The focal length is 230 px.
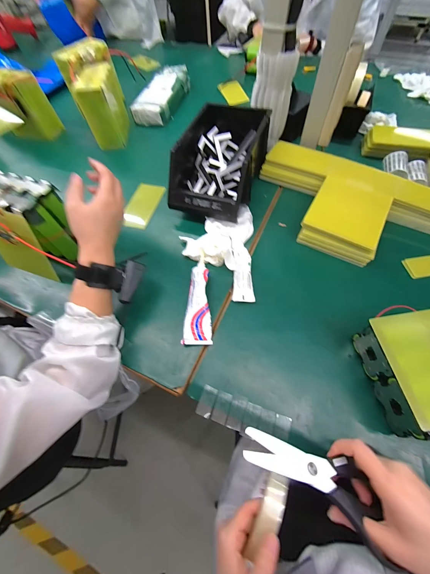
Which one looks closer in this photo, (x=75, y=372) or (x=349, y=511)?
(x=349, y=511)

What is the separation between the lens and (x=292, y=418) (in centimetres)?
33.4

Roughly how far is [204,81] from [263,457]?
1118 mm

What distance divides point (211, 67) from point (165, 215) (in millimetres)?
767

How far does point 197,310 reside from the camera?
1.293ft

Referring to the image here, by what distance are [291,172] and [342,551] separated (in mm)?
640

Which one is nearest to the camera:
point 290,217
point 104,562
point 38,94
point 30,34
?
point 290,217

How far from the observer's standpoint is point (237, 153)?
0.535 m

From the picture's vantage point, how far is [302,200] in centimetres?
52.0

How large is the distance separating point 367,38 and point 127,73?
0.889 meters

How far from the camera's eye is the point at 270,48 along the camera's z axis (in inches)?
16.67

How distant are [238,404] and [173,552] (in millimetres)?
947

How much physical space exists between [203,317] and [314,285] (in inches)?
8.27

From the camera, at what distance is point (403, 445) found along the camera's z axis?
1.002ft

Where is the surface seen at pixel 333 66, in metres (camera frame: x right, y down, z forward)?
(0.219, -0.405, 0.419)

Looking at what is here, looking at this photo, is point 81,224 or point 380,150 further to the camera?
point 380,150

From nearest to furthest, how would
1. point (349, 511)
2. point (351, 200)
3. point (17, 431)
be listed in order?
point (349, 511), point (17, 431), point (351, 200)

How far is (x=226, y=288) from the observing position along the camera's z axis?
447 mm

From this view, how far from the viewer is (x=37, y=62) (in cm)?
116.4

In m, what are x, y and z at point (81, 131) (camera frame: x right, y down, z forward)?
(-0.441, -0.514, 0.773)

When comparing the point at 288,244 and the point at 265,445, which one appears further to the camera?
the point at 288,244

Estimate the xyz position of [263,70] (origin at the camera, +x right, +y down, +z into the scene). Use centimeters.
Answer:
(9.6, -42.8, 45.4)

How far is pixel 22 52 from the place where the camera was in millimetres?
1104
